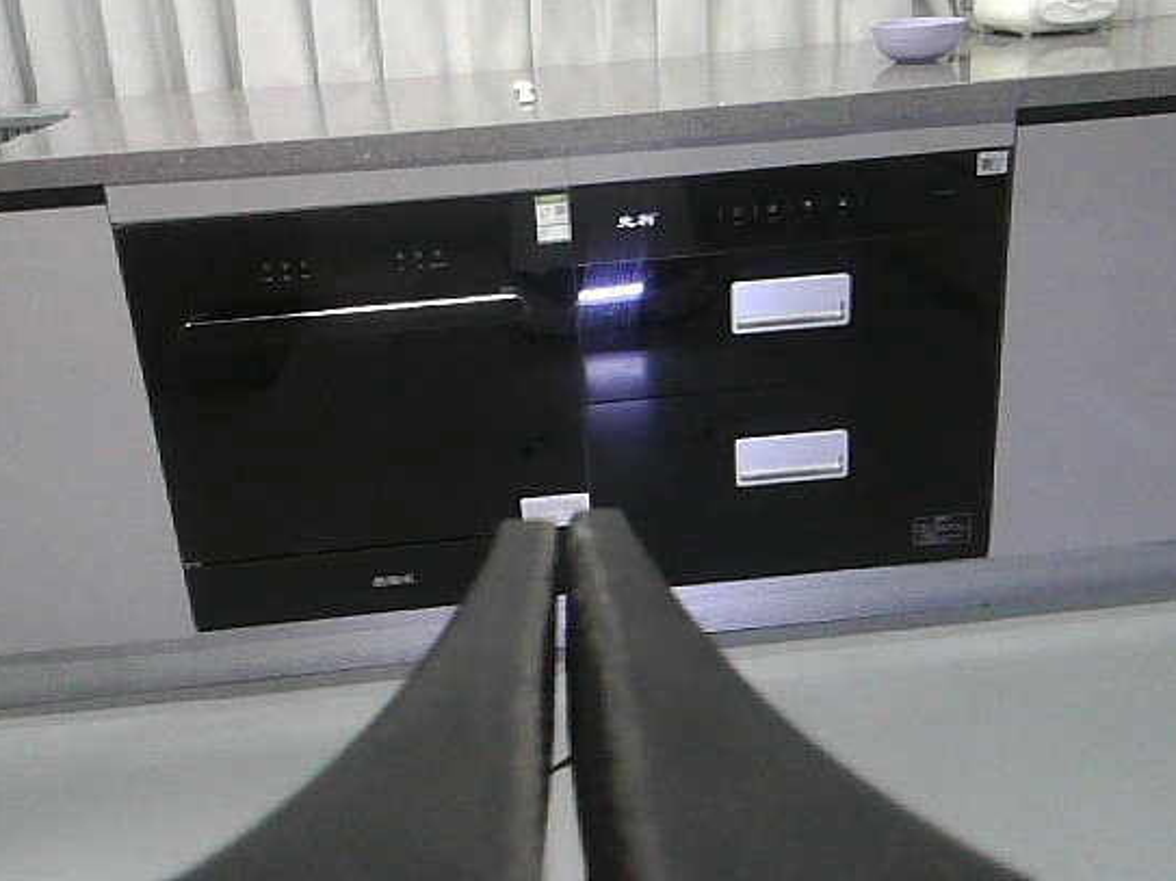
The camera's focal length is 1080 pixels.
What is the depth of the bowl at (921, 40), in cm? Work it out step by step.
Actual span: about 11.3 cm
Edges: (876, 40), (958, 40)
Span in pixels = 958 - 876 = 82 px
Depth = focal length * actual span / span in pixels = 1080 * 11.3 / 82 = 148.8 cm
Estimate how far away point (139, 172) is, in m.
1.367
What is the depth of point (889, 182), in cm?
143.9
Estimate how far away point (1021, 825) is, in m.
1.282
